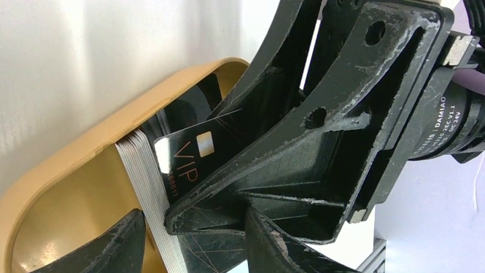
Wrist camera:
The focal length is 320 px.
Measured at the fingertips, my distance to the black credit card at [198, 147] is 0.03 meters.
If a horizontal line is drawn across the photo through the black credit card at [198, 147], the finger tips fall below it.
